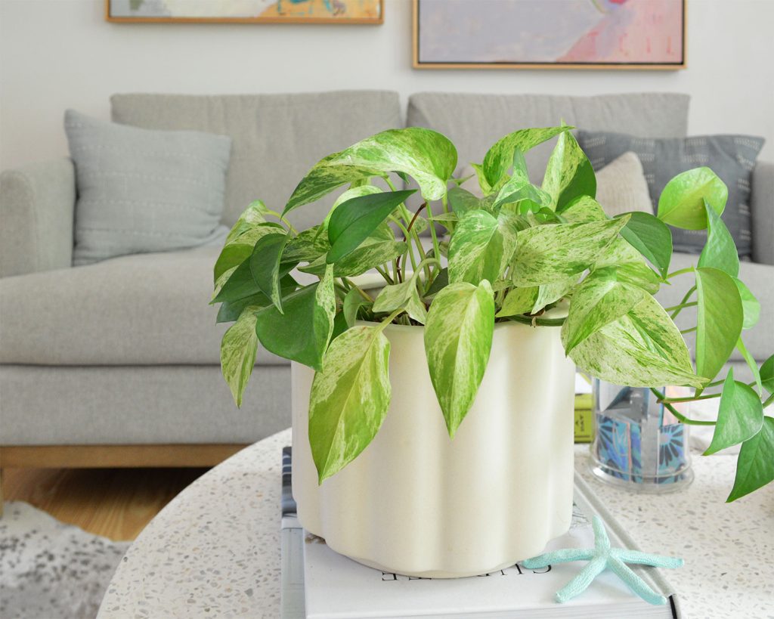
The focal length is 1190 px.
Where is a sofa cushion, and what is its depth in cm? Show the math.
Position in the image: (268, 134)
Edges: (113, 119), (400, 125)
Size in the image = √((400 − 113)² + (125 − 119)²) = 287 px
Real size ≈ 69.3 cm
Depth = focal length × real size ÷ size in the image = 1190 × 69.3 ÷ 287 = 287.3 cm
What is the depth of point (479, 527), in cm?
117.6
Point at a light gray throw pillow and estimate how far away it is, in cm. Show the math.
Position in the image: (145, 189)
Edges: (78, 184), (224, 192)
Size in the image = √((224 − 78)² + (192 − 184)²) = 146 px
Real size ≈ 32.2 cm
Depth = focal length × real size ÷ size in the image = 1190 × 32.2 ÷ 146 = 262.5 cm
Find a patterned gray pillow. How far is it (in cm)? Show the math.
Position in the image: (685, 159)
Edges: (580, 131), (749, 197)
Size in the image = √((749 − 580)² + (197 − 131)²) = 181 px
Real size ≈ 41.0 cm
Depth = focal length × real size ÷ size in the image = 1190 × 41.0 ÷ 181 = 269.6 cm
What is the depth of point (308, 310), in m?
1.102
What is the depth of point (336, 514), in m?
1.195
